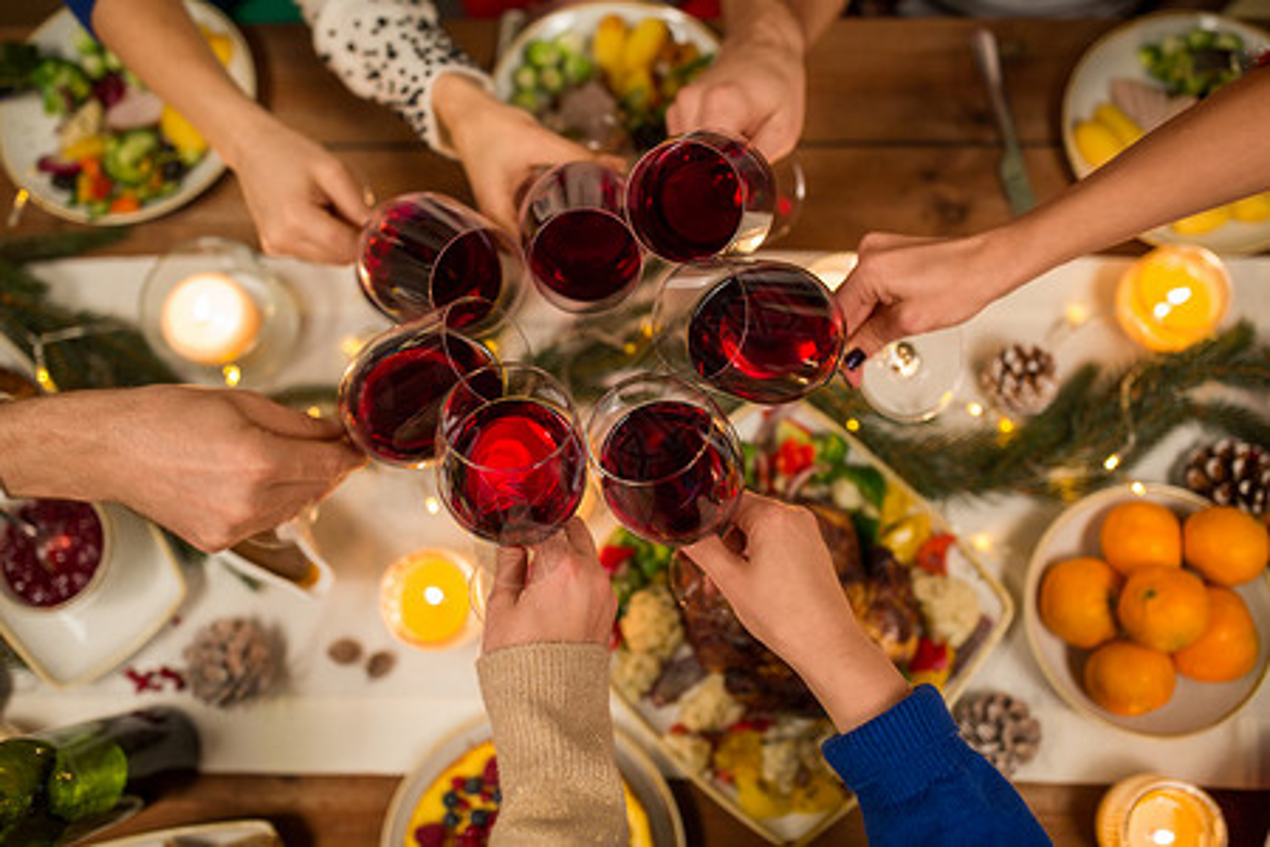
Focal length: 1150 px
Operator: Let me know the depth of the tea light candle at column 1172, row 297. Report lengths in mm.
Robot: 781
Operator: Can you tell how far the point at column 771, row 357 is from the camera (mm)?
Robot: 669
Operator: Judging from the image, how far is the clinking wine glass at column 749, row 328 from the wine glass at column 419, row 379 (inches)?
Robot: 7.6
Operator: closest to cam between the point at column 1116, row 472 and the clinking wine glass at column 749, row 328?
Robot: clinking wine glass at column 749, row 328
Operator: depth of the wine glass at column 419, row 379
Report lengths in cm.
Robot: 66.8
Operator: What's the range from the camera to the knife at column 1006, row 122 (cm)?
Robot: 84.9
